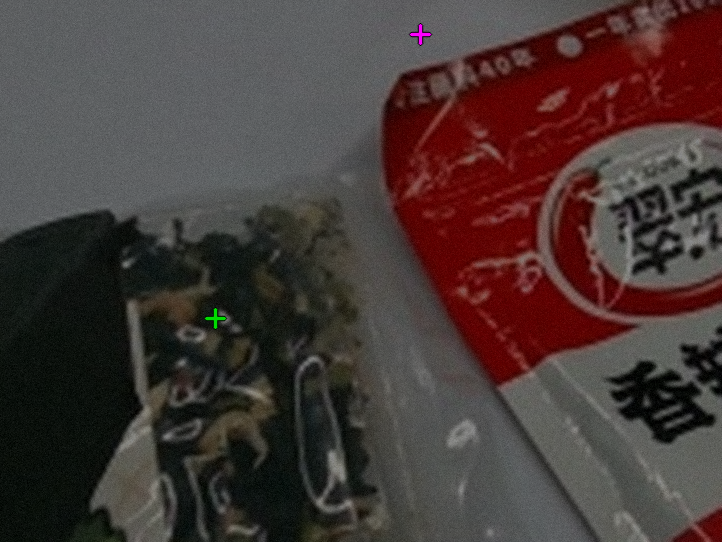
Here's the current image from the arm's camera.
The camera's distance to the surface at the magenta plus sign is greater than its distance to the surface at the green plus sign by 106 millimeters.
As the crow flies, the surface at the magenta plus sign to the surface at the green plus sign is 158 millimeters.
